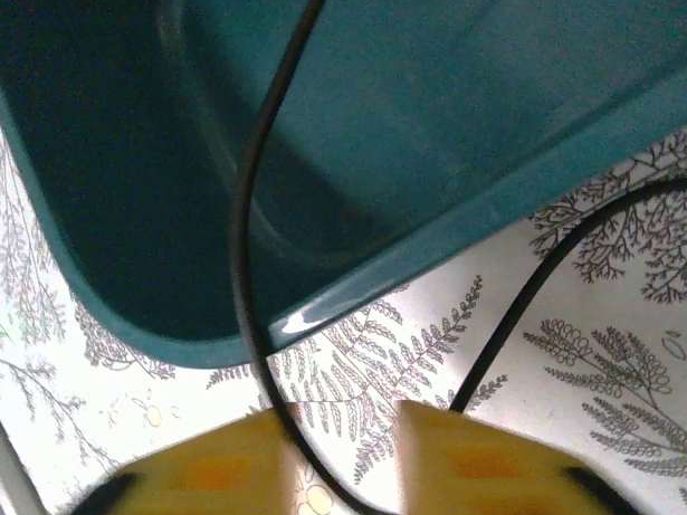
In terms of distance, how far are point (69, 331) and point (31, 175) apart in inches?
5.17

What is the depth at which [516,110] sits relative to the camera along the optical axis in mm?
114

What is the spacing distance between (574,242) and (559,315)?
0.76 inches

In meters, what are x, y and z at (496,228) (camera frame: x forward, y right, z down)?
(0.056, 0.020, -0.004)

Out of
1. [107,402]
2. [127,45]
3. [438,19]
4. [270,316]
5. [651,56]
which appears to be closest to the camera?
[270,316]

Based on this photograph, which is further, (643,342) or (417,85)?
(417,85)

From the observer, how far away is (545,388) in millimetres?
115

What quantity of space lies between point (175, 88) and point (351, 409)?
0.416ft

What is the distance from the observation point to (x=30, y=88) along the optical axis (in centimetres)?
11.3

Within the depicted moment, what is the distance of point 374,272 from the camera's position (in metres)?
0.06

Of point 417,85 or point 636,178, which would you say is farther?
point 417,85

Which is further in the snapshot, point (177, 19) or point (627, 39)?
point (177, 19)

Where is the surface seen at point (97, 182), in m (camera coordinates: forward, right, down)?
(0.113, -0.064, -0.020)

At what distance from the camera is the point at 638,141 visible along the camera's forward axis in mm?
49

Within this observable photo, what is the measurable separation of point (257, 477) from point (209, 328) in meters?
0.04

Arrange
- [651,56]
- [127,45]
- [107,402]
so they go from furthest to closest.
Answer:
[107,402]
[127,45]
[651,56]

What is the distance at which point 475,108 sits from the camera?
118 millimetres

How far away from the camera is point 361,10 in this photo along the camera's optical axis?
13.2cm

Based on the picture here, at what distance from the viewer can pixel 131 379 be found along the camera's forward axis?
189mm

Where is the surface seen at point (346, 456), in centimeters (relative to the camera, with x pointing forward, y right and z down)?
(14.3, 0.1, 6.5)

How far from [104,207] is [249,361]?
6.4cm

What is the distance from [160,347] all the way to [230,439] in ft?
0.08

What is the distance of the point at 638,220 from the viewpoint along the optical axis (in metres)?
0.10
